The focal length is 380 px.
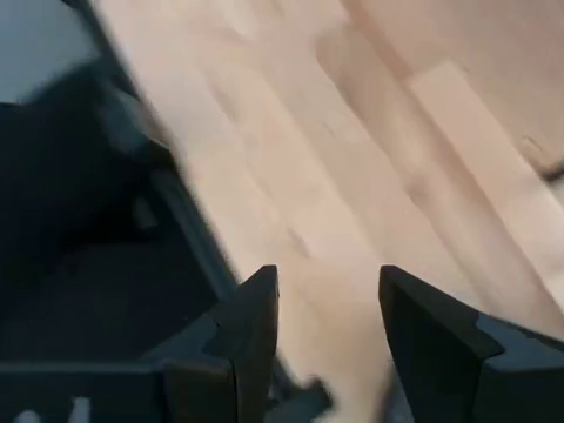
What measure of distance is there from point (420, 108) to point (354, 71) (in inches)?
2.52

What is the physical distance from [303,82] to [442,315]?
0.29 meters

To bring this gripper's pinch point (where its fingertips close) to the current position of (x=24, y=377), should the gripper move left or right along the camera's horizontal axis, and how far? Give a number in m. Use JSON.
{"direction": "left", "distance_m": 0.039}

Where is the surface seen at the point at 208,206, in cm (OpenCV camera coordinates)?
(-6.0, -0.4, 32.1)

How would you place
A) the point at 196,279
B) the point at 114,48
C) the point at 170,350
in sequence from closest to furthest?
1. the point at 170,350
2. the point at 196,279
3. the point at 114,48

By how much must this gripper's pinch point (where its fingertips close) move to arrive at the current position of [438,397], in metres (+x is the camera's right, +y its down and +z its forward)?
(0.016, 0.018, -0.034)

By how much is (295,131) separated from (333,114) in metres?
0.03

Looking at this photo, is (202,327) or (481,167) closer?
(202,327)

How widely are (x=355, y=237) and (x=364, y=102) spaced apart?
113 mm

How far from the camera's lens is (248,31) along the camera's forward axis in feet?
1.14

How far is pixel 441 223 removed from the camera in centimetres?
28.9

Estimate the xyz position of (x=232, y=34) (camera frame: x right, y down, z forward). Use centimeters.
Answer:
(-4.5, -16.0, 34.9)

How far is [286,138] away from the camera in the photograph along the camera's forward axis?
0.32 meters

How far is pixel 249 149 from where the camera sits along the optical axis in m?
0.33

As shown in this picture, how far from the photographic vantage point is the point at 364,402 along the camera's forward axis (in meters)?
0.27

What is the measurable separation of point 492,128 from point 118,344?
0.35 m

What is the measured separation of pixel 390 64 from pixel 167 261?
0.25 metres

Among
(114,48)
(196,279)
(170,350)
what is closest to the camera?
(170,350)

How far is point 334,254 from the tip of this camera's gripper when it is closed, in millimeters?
191

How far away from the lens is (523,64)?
30.4cm

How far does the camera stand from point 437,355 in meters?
0.07

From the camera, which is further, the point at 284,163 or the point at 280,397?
the point at 284,163

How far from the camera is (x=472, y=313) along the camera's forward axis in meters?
0.07

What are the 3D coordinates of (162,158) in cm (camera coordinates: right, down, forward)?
(-9.6, -4.3, 31.5)

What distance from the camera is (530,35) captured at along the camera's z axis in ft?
1.01

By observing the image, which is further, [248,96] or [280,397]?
[248,96]

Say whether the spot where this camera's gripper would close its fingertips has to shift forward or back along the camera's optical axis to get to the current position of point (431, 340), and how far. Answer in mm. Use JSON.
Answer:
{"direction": "back", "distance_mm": 32}
